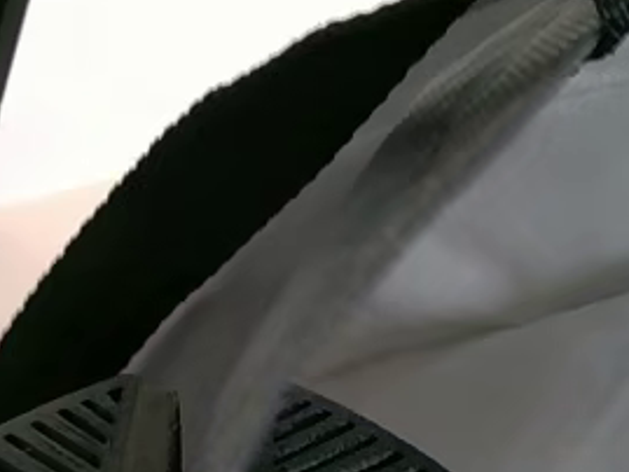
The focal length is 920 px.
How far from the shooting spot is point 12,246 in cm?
66.7

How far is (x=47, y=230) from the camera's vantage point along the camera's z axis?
2.271 feet

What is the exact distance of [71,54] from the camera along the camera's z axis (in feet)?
1.999

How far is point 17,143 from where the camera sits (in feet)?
2.091

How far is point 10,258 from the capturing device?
25.95 inches

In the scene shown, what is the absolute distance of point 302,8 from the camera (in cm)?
76.2
